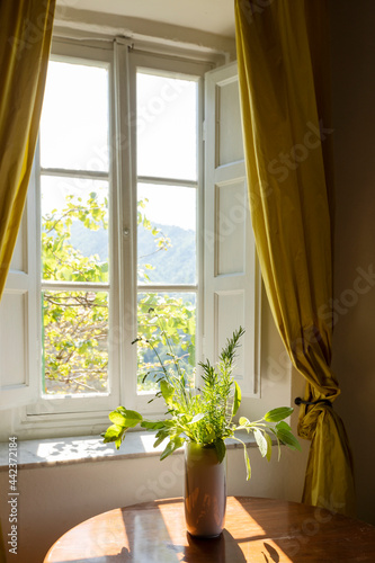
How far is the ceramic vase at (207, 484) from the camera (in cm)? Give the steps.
Edge pixels: (205, 447), (205, 538)
Physical span ≈ 25.2 cm
Span in pixels = 538 - 447 = 91 px
Focal length ≈ 530 px
Distance = focal length × physical span / span in pixels = 530 × 25.2 / 91 = 146.8 cm
